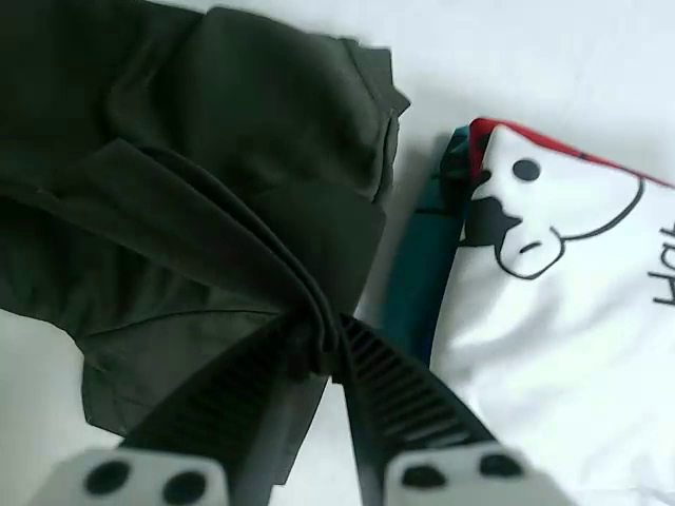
Estimate how far from the lens the surface at (155, 287) is.

About 0.230 m.

Range to the surface at (119, 481)?

About 0.070 m.

Let me know the depth of the surface at (609, 284).

About 0.194 m.

Tell me the distance from the viewpoint to the surface at (13, 63).

About 0.228 m.

